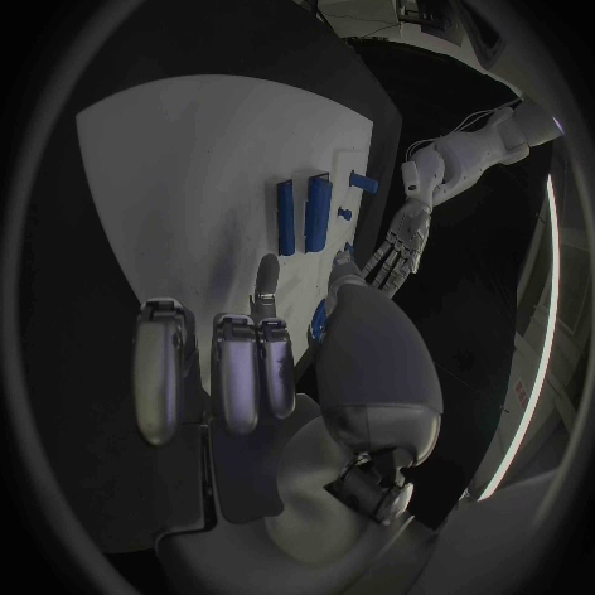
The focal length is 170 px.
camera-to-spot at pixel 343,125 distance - 193 mm
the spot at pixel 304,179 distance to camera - 178 mm
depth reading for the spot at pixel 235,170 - 112 mm
